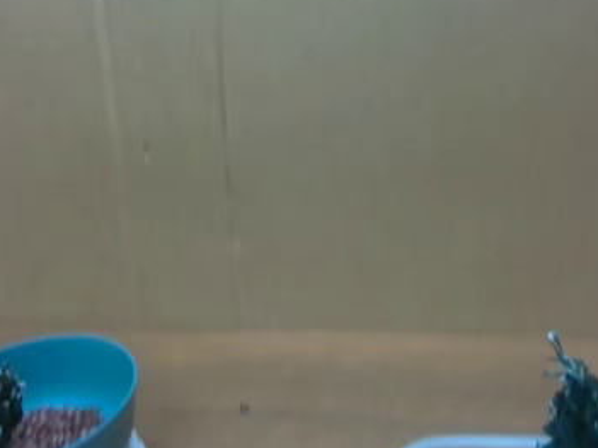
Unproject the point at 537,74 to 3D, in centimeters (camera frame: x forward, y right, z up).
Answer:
(56.0, 24.4, 15.4)

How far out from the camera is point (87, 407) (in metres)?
0.471

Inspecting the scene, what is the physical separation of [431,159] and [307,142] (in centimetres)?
13.7

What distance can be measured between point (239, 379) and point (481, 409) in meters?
0.241

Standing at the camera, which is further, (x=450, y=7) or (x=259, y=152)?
(x=259, y=152)

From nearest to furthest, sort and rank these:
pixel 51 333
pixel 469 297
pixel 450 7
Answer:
pixel 450 7, pixel 469 297, pixel 51 333

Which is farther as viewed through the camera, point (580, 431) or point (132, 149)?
point (132, 149)

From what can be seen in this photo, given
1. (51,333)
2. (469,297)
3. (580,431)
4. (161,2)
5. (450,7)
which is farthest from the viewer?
(51,333)

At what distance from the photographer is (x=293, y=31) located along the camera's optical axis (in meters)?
0.580

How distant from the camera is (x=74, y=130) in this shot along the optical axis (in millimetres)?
646

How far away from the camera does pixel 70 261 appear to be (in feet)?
2.291

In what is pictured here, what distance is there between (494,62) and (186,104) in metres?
0.335

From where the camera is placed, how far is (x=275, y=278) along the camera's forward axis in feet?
2.186

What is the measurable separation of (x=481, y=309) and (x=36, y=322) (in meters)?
0.566

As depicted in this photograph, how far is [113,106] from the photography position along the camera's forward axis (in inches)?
24.85

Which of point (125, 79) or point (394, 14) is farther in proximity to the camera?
point (125, 79)

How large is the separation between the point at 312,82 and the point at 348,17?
0.251ft

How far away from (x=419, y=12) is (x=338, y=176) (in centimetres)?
19.2

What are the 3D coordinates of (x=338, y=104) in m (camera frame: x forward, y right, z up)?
(0.597, 0.042, 0.130)

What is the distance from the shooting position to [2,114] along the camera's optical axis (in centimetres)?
65.3

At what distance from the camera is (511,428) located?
0.492 meters

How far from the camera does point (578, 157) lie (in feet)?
1.903

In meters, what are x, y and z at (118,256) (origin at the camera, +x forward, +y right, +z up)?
(0.687, -0.225, -0.040)
